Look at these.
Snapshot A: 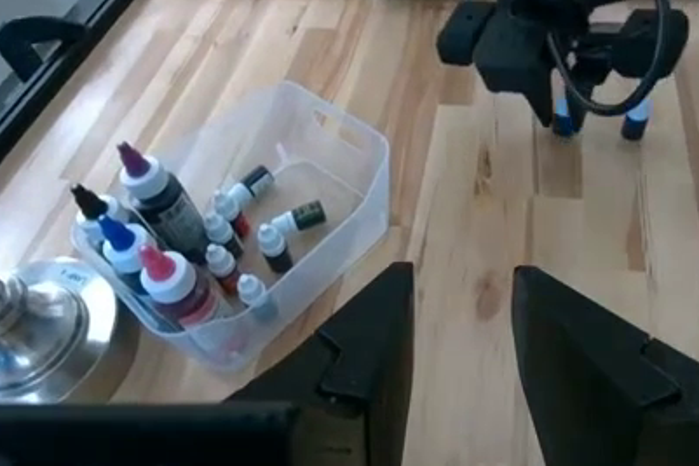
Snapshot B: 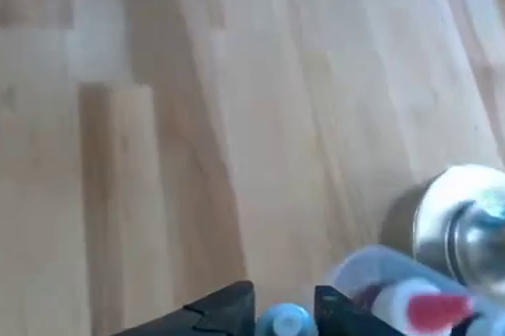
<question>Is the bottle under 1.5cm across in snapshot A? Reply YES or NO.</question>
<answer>NO</answer>
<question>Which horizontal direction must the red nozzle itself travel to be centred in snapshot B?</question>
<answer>Left</answer>
